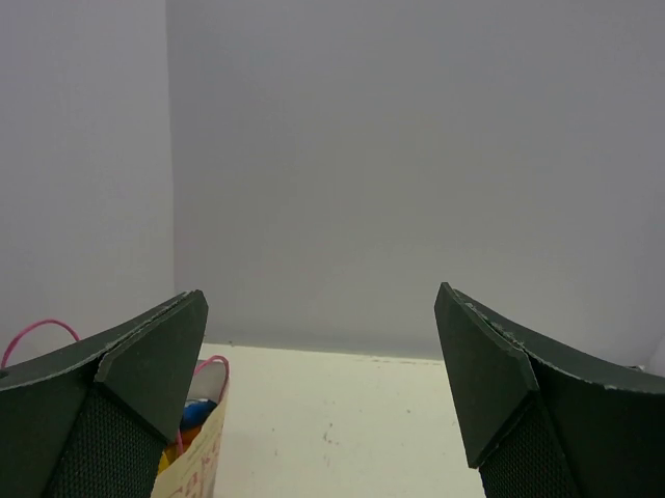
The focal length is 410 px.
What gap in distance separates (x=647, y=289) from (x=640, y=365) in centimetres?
23.5

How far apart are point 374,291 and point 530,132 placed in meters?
0.459

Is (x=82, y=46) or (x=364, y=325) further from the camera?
(x=364, y=325)

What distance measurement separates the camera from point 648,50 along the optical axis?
72.9 centimetres

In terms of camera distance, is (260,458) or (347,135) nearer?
(260,458)

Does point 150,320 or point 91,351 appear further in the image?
point 150,320

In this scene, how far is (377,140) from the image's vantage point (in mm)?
782

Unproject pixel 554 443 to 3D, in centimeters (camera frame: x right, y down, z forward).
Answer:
(3.9, 3.5, 7.2)

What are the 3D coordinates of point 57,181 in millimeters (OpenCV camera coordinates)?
(-303, -77, 431)

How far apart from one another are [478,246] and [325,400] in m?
0.465

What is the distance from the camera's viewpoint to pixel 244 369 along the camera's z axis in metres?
0.864

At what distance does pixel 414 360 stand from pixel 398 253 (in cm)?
26.6

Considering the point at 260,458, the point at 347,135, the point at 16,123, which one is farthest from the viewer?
the point at 347,135

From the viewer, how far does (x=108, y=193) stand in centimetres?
54.7

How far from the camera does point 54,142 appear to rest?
1.378 feet

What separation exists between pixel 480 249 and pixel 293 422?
21.02 inches

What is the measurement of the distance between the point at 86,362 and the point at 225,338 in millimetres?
932

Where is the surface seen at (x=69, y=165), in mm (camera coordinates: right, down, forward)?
(-302, -97, 448)

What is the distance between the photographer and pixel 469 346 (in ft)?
0.367

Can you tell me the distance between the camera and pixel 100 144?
511 millimetres

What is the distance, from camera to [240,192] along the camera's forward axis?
2.675 ft

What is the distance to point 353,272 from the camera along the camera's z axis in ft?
2.971

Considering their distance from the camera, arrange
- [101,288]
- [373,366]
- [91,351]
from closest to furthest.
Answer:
[91,351] < [101,288] < [373,366]
